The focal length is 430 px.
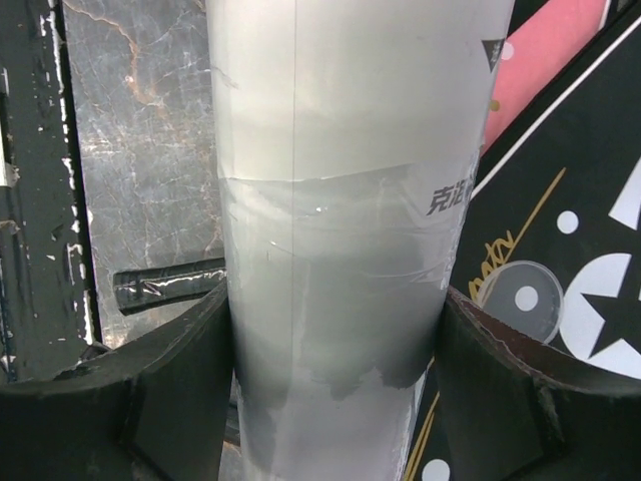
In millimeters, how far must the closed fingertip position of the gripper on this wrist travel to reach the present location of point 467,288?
176

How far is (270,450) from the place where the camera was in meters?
0.131

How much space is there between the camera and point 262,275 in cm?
10.2

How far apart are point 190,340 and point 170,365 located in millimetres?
11

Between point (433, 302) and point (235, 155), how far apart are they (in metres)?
0.061

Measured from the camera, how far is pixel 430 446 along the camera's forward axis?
0.959 ft

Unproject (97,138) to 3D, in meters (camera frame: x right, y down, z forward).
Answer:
(-0.169, -0.077, 0.337)

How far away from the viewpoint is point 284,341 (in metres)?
0.108

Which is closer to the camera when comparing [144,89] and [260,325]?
[260,325]

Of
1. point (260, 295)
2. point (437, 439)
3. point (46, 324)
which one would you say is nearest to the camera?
point (260, 295)

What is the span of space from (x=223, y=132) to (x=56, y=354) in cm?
31.5

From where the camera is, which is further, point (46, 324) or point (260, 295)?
point (46, 324)

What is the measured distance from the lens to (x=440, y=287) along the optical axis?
112mm

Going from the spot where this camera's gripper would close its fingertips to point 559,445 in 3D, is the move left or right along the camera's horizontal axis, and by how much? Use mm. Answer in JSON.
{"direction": "right", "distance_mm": 28}

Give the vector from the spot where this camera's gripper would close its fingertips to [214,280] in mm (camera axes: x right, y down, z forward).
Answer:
(-76, 9, 142)

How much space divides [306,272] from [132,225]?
0.914 ft

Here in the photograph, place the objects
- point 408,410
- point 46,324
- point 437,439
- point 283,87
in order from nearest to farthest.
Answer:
point 283,87
point 408,410
point 437,439
point 46,324

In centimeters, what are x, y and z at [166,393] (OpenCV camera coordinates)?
(-2.9, 2.8, 8.2)

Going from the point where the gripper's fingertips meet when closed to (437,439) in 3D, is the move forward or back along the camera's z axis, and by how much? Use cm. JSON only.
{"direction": "forward", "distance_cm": 14.4}

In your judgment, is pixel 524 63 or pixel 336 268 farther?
pixel 524 63

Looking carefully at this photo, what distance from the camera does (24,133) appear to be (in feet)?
1.099

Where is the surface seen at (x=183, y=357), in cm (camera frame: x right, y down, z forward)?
(-2.8, 2.4, 9.0)

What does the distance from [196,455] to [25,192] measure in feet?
1.038

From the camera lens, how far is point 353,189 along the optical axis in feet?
0.284

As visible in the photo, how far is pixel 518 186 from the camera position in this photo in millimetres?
296

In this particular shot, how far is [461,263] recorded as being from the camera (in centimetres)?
29.3

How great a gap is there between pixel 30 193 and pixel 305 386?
1.037 feet
